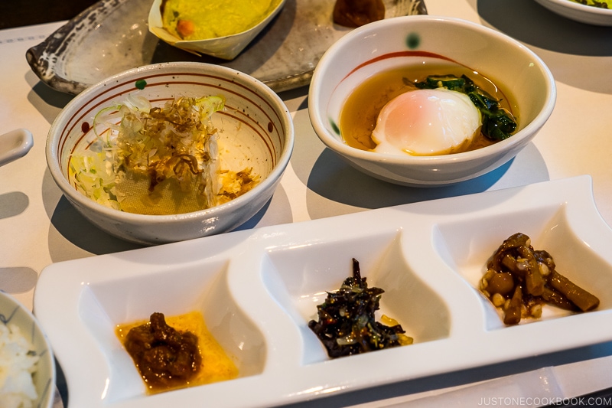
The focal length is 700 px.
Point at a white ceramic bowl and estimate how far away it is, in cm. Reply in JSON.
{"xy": [448, 45], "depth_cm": 39.3}
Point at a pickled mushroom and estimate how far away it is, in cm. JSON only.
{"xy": [529, 282], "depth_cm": 31.4}
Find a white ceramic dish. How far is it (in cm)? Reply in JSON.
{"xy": [235, 126], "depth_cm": 37.9}
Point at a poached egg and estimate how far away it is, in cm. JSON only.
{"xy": [427, 123], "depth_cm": 36.3}
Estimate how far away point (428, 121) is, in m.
0.363
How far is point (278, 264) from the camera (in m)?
0.324
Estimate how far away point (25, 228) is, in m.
0.350
